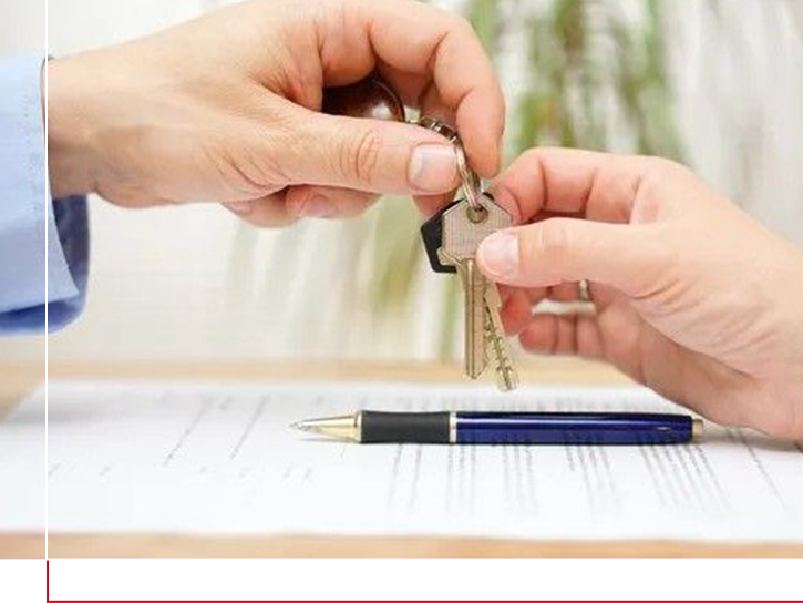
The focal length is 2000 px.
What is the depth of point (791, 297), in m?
0.669
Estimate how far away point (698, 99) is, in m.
0.904
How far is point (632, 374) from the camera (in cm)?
75.5
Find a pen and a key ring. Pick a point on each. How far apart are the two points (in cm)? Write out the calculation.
Pen: pixel (508, 427), depth ≈ 67.2 cm
Key ring: pixel (460, 164), depth ≈ 67.3 cm
Offset in the image plane ≈ 9.0 cm
Depth offset = 67.3 − 67.2 = 0.1 cm
Straight-line distance = √(offset in the image plane² + depth offset²) = √(9.0² + 0.1²) = 9.0 cm
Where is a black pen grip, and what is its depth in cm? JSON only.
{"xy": [404, 427], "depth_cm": 66.9}
